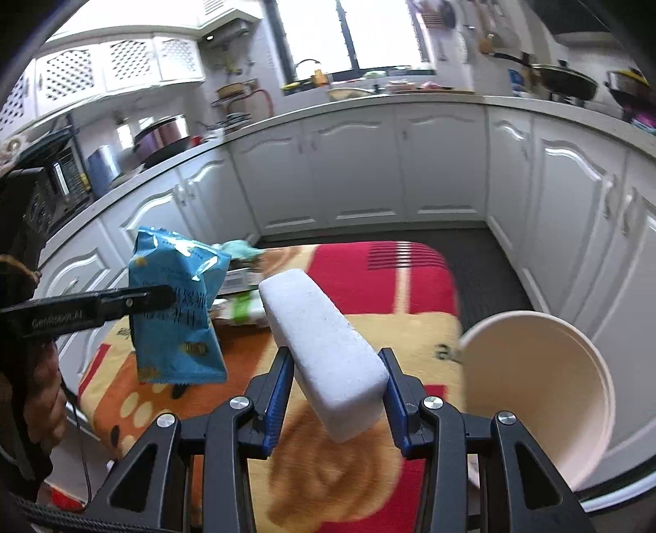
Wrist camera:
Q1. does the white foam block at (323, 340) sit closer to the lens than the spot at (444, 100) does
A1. Yes

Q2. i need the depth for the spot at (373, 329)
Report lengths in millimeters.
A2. Roughly 250 mm

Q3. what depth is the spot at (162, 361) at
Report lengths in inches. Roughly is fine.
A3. Roughly 6 in

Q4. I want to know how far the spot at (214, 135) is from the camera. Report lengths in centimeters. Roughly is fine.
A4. Roughly 124 cm

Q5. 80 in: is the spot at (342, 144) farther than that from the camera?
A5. No

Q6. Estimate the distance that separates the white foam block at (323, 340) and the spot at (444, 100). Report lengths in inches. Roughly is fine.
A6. Roughly 50 in

